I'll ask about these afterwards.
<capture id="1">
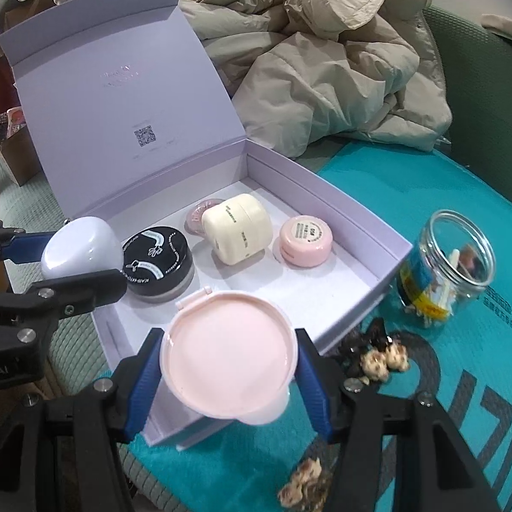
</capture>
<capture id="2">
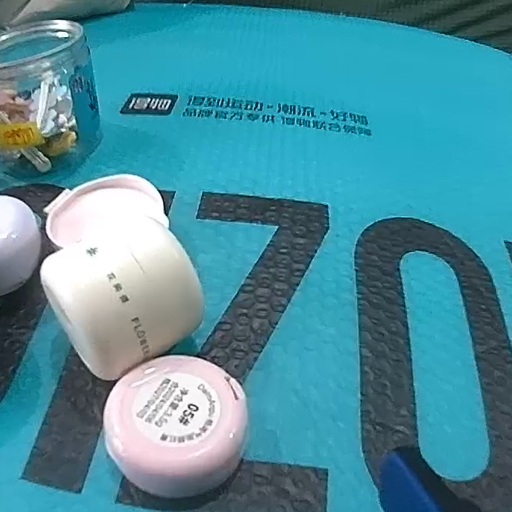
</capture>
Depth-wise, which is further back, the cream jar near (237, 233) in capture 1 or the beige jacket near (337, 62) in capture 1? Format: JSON {"result": "beige jacket"}
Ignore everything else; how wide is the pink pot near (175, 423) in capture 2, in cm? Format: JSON {"result_cm": 5.0}
